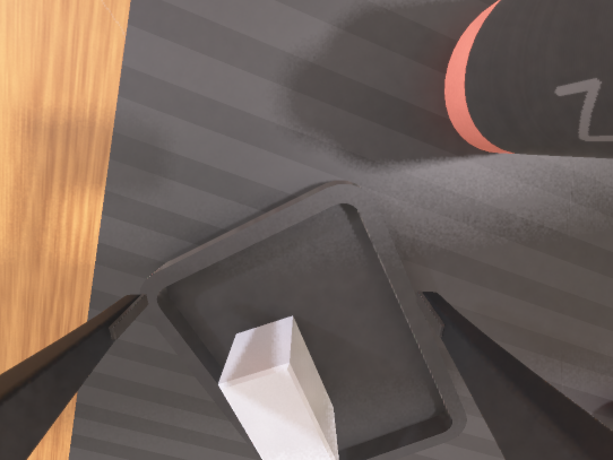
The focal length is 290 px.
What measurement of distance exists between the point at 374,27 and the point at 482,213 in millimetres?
88

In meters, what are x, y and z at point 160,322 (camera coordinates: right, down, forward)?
(-0.066, 0.042, 0.130)

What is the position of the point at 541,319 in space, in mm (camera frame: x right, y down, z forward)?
(120, 46, 144)

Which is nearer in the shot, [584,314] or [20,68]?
[20,68]

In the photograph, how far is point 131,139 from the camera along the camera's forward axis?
0.393 ft

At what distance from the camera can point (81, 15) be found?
10.8cm

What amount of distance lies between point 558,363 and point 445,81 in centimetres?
15.9

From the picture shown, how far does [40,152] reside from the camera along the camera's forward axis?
121mm

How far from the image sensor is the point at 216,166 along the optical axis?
0.403ft

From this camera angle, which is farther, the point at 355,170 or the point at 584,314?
the point at 584,314

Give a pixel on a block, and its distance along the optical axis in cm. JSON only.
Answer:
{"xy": [282, 401], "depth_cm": 11.2}

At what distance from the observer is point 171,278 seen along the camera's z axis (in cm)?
12.4

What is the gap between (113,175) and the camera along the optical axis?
124 millimetres

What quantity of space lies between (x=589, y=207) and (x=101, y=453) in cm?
29.3

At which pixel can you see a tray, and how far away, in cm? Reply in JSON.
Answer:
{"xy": [329, 319], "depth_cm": 14.0}

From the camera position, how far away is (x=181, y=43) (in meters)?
0.110

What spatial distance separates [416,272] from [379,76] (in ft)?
0.285

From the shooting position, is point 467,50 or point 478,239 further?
point 478,239

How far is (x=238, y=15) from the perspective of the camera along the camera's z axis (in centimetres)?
10.8
